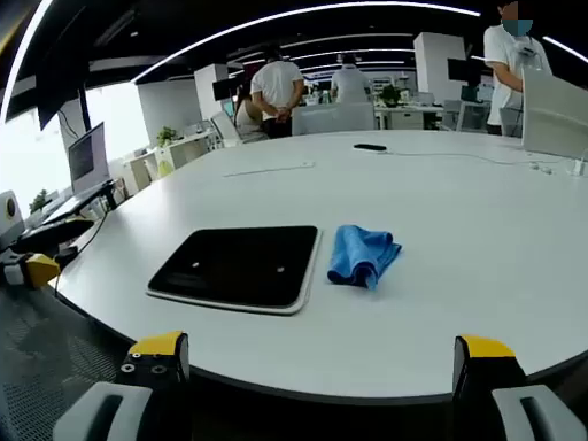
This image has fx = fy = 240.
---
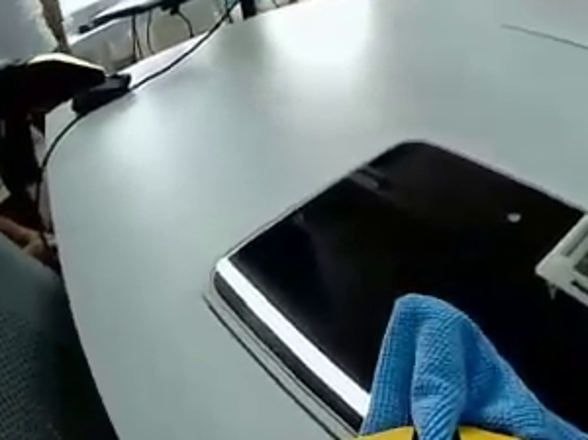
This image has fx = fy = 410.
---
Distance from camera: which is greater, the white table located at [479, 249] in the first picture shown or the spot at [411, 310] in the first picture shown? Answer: the white table located at [479, 249] in the first picture shown
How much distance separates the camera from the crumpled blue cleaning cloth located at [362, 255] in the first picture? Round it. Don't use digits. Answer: nine inches
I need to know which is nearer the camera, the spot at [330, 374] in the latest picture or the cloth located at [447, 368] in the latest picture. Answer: the cloth located at [447, 368] in the latest picture
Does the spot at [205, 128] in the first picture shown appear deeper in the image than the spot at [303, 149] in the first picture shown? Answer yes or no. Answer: yes
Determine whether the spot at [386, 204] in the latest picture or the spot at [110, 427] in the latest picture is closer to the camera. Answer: the spot at [110, 427] in the latest picture
